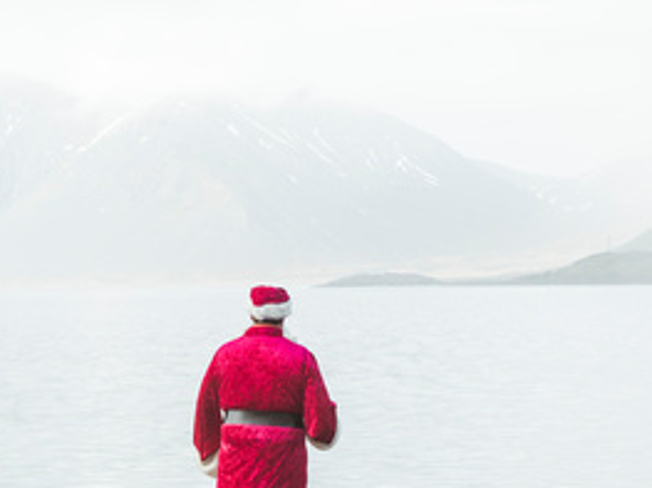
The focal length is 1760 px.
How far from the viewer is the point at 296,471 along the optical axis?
15.0 m

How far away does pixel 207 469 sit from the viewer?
50.9 ft

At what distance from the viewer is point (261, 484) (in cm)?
1493

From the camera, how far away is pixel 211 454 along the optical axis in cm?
1526

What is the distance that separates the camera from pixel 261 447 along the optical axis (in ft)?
49.2

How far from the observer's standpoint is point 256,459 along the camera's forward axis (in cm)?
1497

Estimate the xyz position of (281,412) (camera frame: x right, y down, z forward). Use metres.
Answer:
(-0.38, 1.44, 15.09)

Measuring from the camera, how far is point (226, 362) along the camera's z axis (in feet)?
49.5

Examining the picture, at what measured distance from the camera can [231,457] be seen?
49.5 ft

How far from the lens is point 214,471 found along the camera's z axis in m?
15.3
